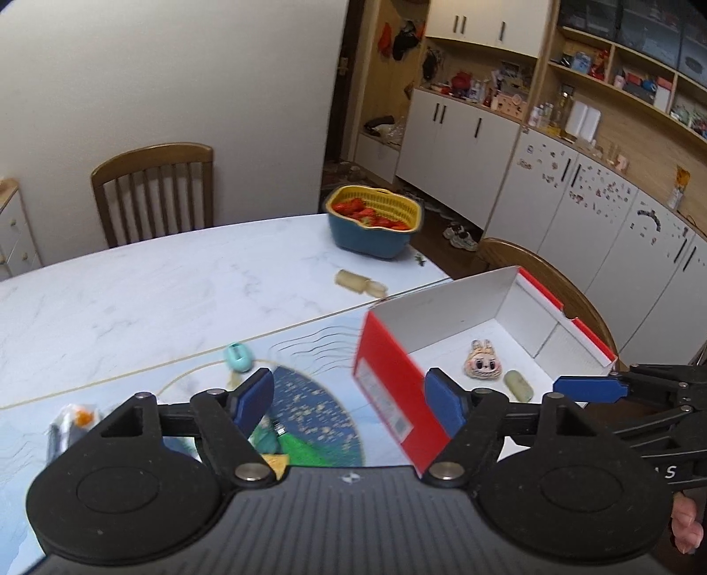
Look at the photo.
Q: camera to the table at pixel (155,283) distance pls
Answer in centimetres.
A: Maybe 46.1 cm.
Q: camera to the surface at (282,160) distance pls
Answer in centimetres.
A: Maybe 129.8 cm.
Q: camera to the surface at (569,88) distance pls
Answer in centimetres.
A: Maybe 151.2 cm.
